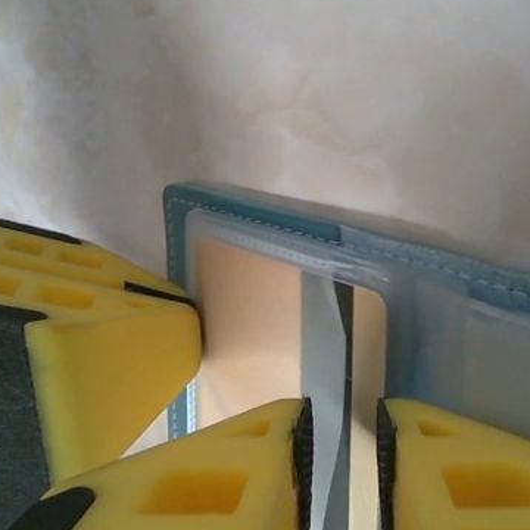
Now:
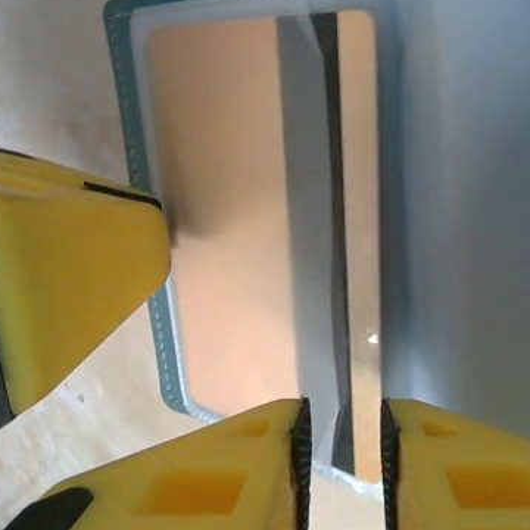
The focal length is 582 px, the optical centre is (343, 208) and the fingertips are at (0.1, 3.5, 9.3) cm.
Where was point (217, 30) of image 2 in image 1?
[250, 262]
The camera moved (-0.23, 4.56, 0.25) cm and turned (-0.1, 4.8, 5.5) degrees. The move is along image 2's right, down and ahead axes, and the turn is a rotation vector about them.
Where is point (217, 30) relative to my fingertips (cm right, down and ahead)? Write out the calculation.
Same point in image 1: (250, 262)
Lens distortion: small
With the camera's turn undone = (250, 262) rotated by (0.1, -4.8, -5.5) degrees = (205, 273)
Shift in y = 273 - 30 = 243 px
Pixels from centre = 273 - 208 = 65 px
Depth = (focal length * move down - pixels from centre * move ahead) / shift = (582 * 4.56 - 65 * 0.25) / 243 = (2653.92 - 16.25) / 243 = 2637.67 / 243 = 10.9 cm
Right of the camera = (x - centre x) * depth / focal length = (217 - 343) * 10.9 / 582 = -2.4 cm
Down from the camera = (y - centre y) * depth / focal length = (30 - 208) * 10.9 / 582 = -3.3 cm
From the fingertips = (right, down, depth) - fingertips = (-2.4, -3.3, 10.9) - (0.1, 3.5, 9.3) = (-2.5, -6.8, 1.6) cm
Would the fingertips close on that exact spot? no
